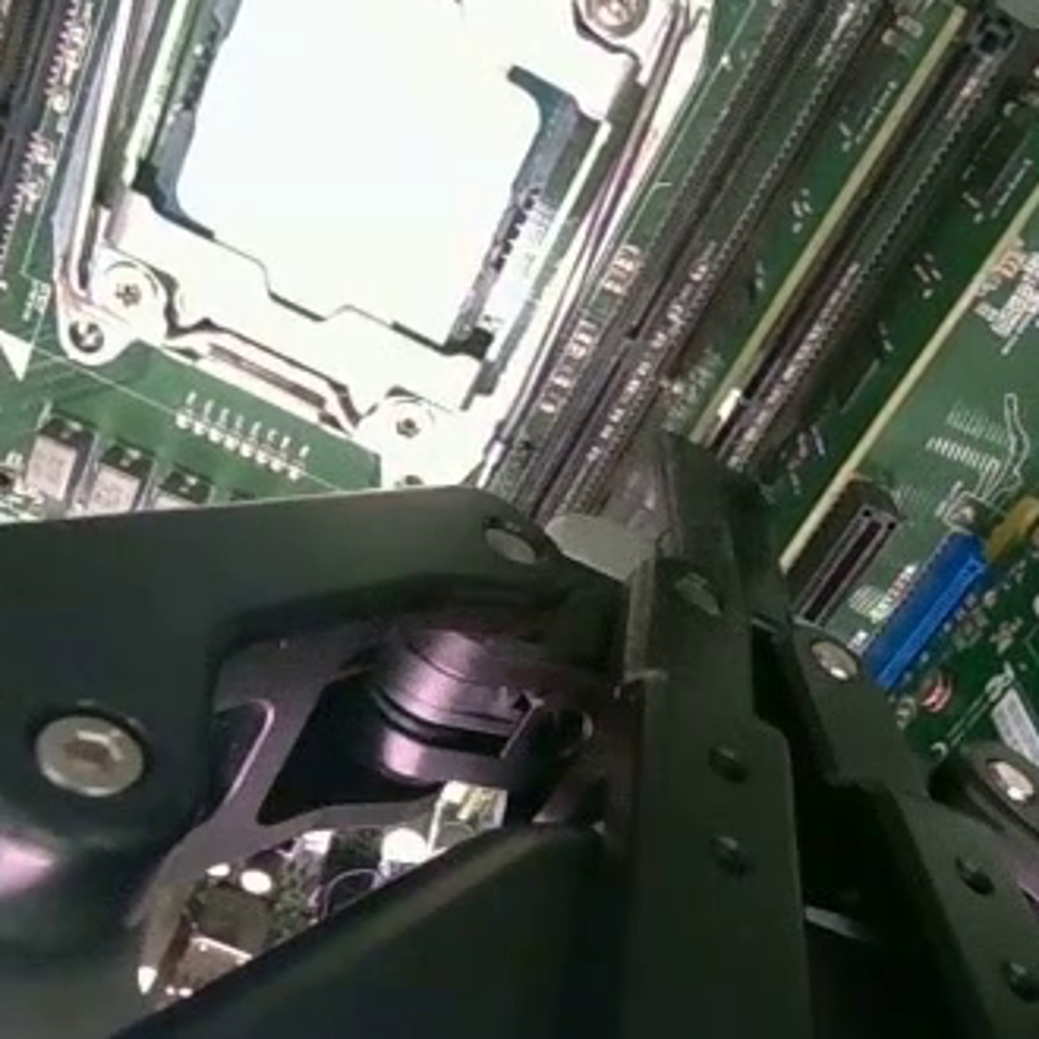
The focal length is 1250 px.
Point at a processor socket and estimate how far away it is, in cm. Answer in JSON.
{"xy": [407, 96], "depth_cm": 17.1}
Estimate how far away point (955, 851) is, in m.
0.10
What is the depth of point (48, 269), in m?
0.19
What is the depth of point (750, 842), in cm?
8.9
